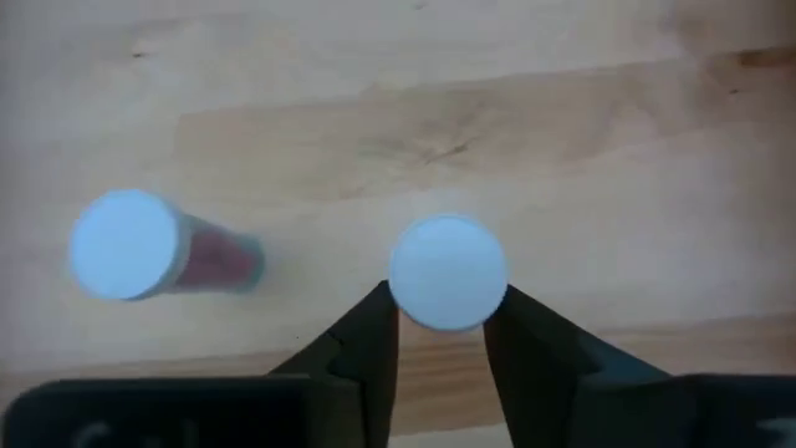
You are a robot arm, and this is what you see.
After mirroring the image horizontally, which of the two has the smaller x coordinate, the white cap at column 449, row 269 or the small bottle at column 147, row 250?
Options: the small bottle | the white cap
the white cap
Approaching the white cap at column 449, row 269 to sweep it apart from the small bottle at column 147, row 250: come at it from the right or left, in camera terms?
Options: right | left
left
